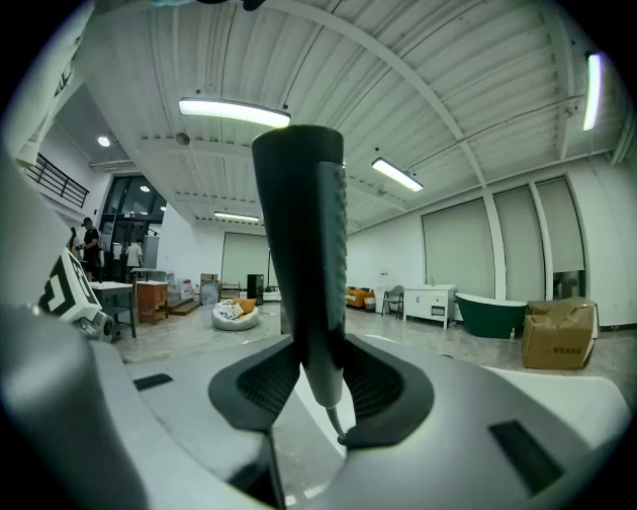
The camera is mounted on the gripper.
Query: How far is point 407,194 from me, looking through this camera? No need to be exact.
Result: Around 333cm.
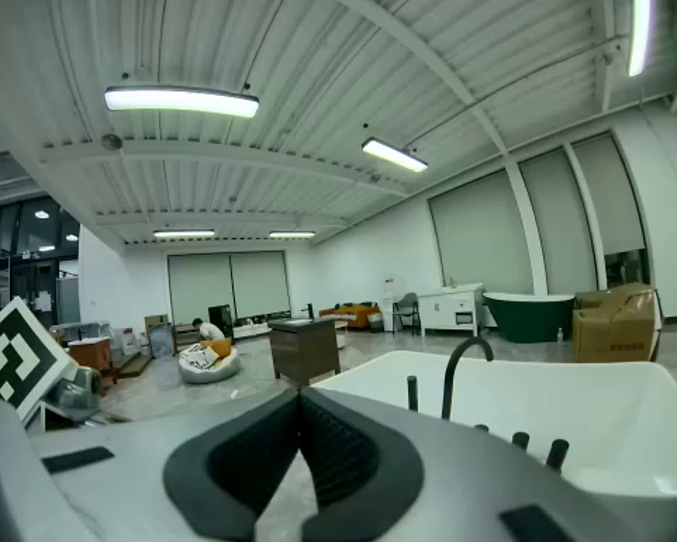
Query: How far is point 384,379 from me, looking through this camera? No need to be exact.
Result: Around 126cm.
